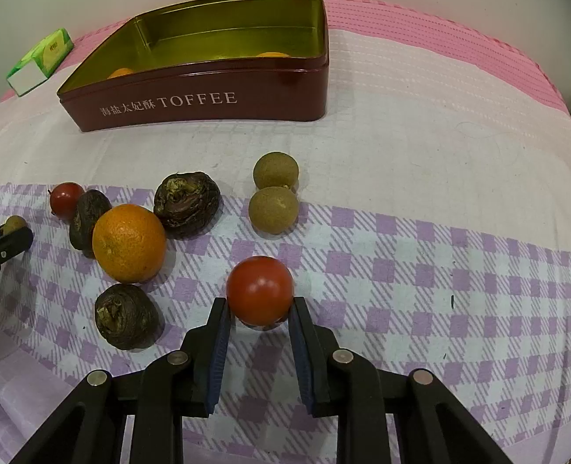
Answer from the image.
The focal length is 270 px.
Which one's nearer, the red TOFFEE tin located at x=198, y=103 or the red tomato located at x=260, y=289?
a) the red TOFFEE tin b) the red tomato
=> b
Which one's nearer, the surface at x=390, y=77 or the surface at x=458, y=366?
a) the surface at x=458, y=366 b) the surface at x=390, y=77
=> a
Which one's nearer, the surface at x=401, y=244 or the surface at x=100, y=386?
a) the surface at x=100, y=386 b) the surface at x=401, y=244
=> a
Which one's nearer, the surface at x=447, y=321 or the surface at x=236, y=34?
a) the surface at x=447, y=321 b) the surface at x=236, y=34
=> a
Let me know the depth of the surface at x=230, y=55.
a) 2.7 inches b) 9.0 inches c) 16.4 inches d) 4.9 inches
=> b
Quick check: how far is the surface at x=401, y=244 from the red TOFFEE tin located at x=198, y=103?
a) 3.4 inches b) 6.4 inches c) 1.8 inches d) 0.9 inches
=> b
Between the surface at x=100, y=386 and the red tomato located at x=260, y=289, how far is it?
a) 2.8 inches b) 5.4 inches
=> a
